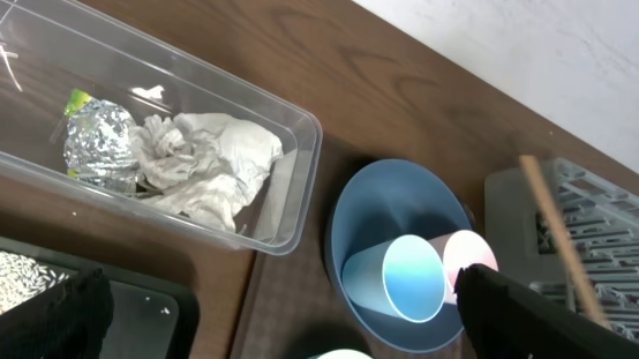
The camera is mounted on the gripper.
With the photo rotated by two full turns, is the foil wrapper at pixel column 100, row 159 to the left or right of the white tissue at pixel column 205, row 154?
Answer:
left
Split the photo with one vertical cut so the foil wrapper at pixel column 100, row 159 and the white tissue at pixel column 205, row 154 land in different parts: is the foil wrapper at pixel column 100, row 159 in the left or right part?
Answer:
left
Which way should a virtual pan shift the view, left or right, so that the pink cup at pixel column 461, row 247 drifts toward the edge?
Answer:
left
